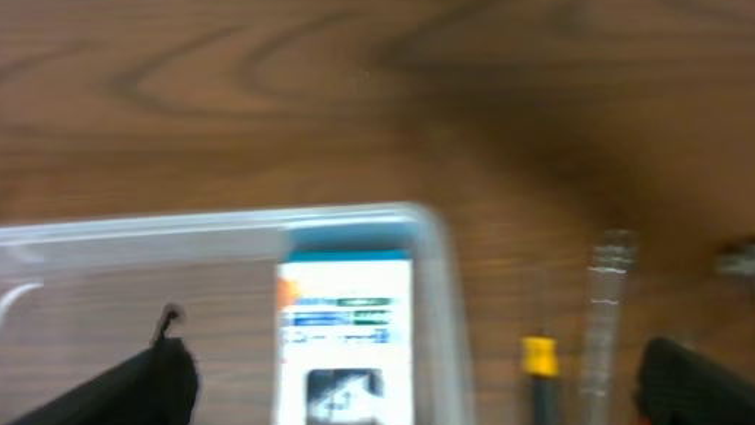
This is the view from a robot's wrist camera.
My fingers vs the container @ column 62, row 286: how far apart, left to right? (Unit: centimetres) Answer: 23.7 to the left
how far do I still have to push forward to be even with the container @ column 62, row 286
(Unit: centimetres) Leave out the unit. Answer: 18.9
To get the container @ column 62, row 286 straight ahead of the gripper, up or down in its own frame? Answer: down
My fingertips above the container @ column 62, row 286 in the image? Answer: no
